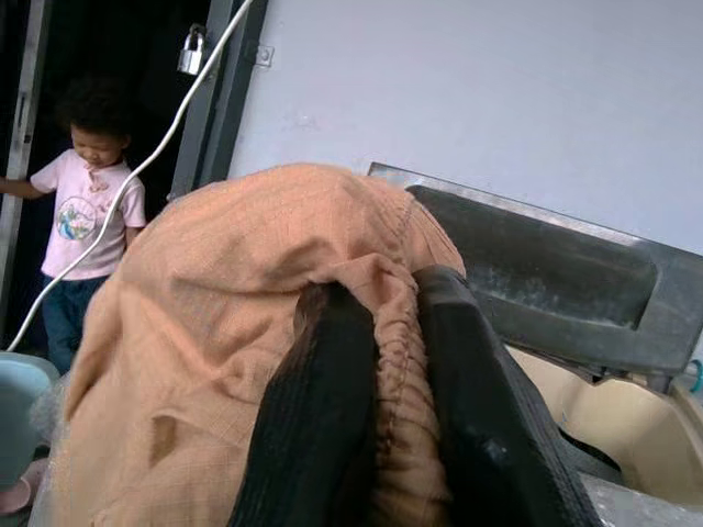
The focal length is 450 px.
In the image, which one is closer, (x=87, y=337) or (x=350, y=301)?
(x=350, y=301)

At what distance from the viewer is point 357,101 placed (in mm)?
845

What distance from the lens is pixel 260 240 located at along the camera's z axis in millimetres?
93

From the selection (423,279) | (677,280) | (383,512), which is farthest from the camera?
(677,280)

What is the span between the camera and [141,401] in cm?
10.1

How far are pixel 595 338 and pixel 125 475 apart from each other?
0.576 metres

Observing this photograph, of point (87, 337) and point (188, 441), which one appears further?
point (87, 337)

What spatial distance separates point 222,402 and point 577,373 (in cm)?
55.4

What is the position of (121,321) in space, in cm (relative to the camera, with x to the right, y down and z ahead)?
(-6.6, 1.8, 12.5)

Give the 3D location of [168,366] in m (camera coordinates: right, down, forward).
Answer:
(-0.043, 0.025, 0.102)

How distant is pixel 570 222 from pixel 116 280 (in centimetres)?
57.3

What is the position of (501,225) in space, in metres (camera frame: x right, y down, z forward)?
(0.197, -0.044, 0.590)

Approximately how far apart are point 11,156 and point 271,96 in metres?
0.910

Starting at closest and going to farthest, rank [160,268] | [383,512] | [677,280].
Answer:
[383,512]
[160,268]
[677,280]

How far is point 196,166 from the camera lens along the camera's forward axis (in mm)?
864

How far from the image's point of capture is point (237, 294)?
9.8 cm

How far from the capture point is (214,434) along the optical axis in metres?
0.087

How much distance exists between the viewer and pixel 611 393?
1.698 ft

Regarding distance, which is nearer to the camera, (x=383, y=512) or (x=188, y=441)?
(x=383, y=512)

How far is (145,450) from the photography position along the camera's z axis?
9.2 cm

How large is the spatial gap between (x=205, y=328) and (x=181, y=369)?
0.41 inches

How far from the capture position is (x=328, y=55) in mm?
857

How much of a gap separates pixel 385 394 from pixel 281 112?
893 millimetres
